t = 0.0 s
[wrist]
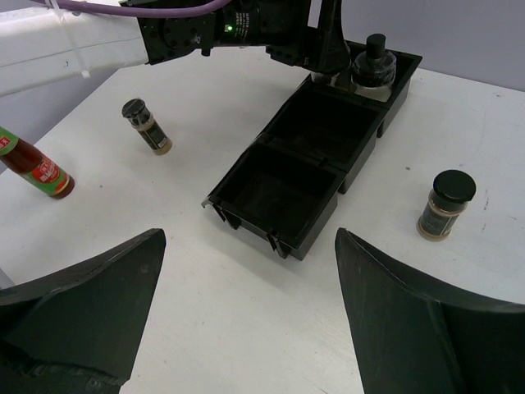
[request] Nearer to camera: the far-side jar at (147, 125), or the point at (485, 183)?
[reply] point at (485, 183)
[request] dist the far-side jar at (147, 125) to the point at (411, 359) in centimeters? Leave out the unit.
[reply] 54.7
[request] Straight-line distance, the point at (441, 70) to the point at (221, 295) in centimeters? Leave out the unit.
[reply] 53.4
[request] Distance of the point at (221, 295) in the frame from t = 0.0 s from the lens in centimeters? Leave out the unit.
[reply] 43.9
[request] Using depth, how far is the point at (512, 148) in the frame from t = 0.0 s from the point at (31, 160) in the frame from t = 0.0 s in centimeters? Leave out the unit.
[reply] 75.2
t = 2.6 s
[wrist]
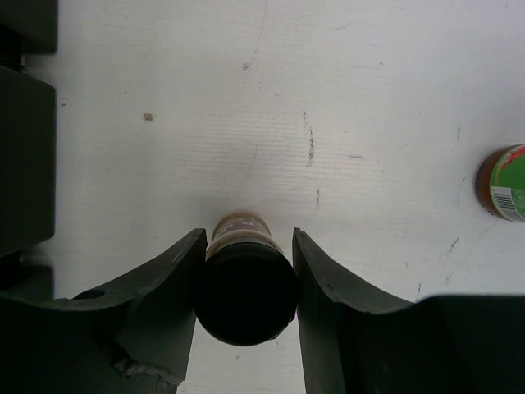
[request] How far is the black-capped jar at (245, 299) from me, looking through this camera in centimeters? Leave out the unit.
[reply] 11.6
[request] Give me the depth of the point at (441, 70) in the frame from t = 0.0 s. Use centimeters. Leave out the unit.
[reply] 56.4
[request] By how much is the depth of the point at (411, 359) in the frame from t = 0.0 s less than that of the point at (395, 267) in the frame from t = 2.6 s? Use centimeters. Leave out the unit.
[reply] 15.9
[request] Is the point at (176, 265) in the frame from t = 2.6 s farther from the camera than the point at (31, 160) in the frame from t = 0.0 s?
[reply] no
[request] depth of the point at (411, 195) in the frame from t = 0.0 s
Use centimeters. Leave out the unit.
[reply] 45.7
